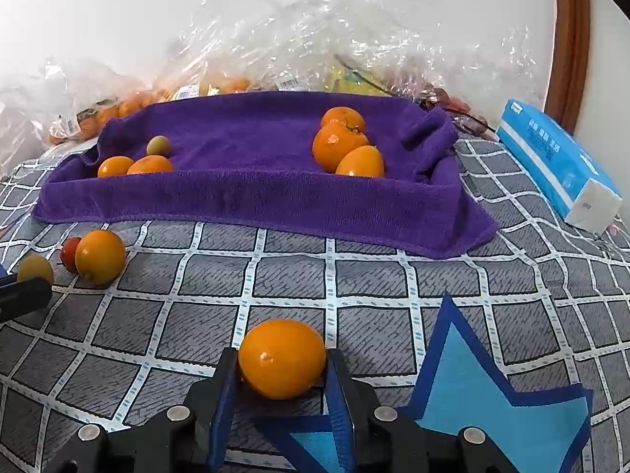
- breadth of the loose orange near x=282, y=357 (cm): 3
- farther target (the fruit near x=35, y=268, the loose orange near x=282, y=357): fruit
